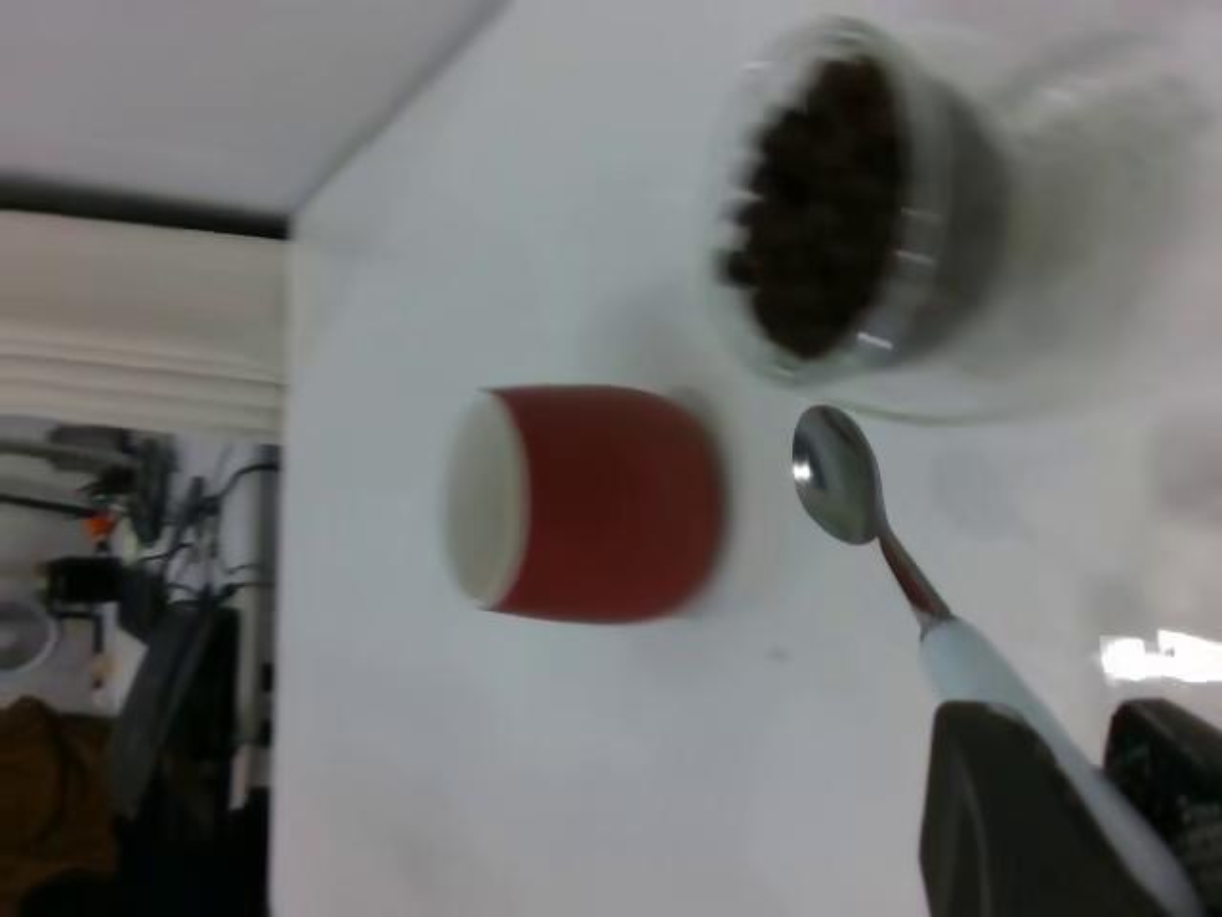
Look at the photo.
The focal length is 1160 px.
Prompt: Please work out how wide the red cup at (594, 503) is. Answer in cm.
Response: 10.9 cm wide.

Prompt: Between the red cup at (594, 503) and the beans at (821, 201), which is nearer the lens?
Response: That would be the beans.

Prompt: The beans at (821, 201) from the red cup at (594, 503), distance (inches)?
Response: Close to 5.9 in.

